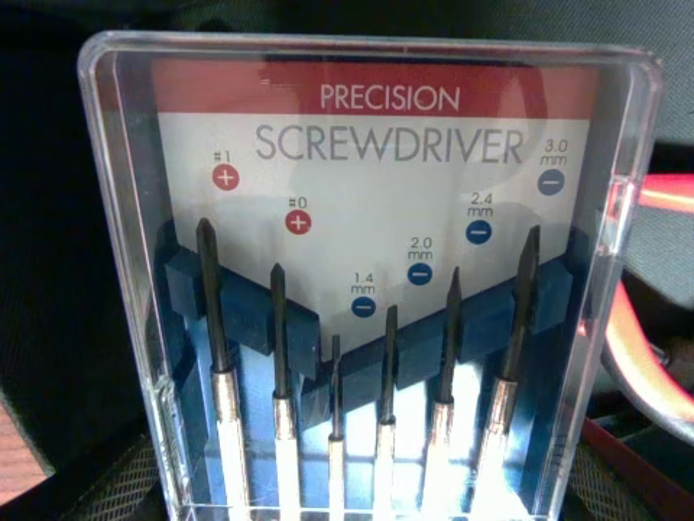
From the camera's viewpoint, the closer of the spot at column 90, row 333 and the spot at column 427, row 104 is the spot at column 427, row 104.
From the camera's viewpoint, the closer of the spot at column 91, row 414 and the spot at column 425, row 375 is the spot at column 425, row 375.
The real-world distance between the spot at column 427, row 104 and the spot at column 499, row 213 is approximately 0.8 inches.
The spot at column 414, row 207 lies at roughly 2.8 inches from the camera.
Looking through the camera, the spot at column 580, row 162 is about 2.7 inches away.
The distance from the camera to the spot at column 499, row 213 is 2.8 inches.
